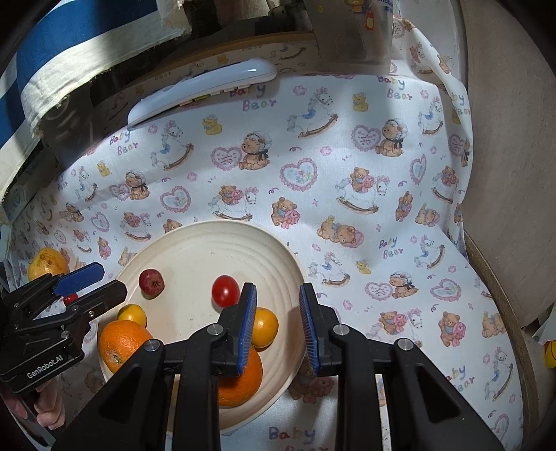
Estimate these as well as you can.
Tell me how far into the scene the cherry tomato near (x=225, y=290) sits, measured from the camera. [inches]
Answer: 6.0
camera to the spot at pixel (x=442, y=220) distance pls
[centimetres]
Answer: 21.5
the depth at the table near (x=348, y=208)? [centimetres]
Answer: 20.2
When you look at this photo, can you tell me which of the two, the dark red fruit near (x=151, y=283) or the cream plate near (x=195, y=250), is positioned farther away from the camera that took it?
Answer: cream plate
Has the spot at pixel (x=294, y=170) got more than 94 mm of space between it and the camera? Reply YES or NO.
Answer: YES
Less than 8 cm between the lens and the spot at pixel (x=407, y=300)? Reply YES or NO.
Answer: NO
